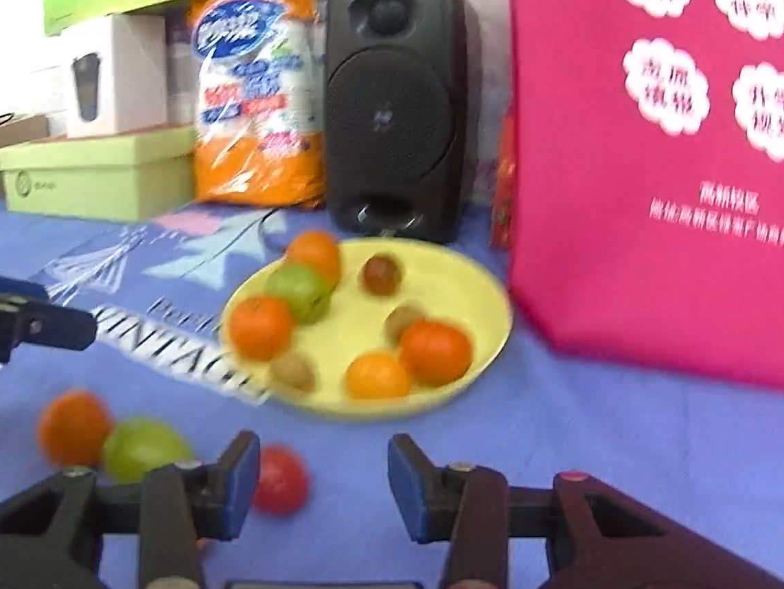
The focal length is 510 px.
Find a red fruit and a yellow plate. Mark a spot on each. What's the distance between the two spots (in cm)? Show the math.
Red fruit: pixel (283, 475), depth: about 21.2 cm
Yellow plate: pixel (451, 286), depth: about 36.3 cm
Difference in the image plane: about 14.3 cm
Depth difference = 36.3 - 21.2 = 15.1 cm
Distance = sqrt(difference in the image plane^2 + depth difference^2) = sqrt(14.3^2 + 15.1^2) = 20.8 cm
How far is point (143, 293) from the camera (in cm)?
39.4
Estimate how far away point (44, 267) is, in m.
0.443
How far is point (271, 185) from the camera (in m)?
0.512
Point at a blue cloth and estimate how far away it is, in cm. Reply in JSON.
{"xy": [745, 466], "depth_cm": 20.1}
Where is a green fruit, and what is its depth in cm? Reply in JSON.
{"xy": [138, 447], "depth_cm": 21.6}
